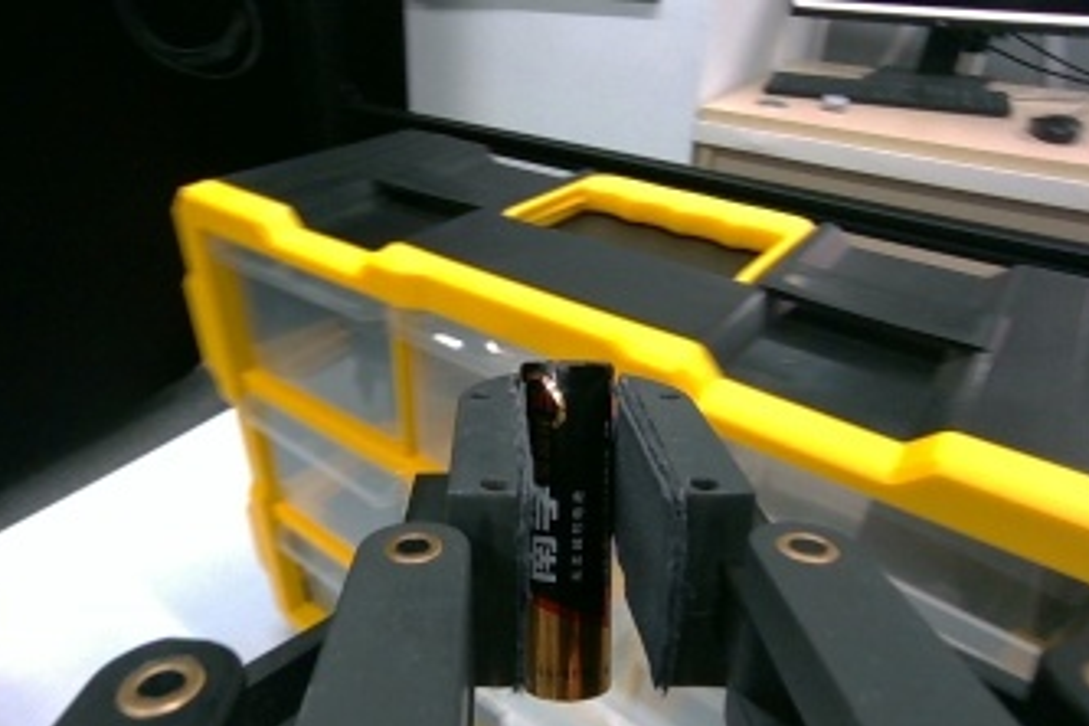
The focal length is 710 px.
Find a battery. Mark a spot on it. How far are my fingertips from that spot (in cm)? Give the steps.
Where the fingertips would meet: at (565, 433), depth: about 11.2 cm
Battery: at (570, 387), depth: about 11.0 cm
Ahead = object depth - fingertip depth = 11.0 - 11.2 = -0.2 cm
Right of the fingertips: about 0.1 cm
Down from the fingertips: about -0.7 cm
Straight-line distance = sqrt(ahead^2 + right^2 + down^2) = sqrt((-0.2)^2 + 0.1^2 + (-0.7)^2) = 0.7 cm
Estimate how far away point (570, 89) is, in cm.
143.9
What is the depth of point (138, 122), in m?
1.330
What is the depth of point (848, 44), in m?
1.736
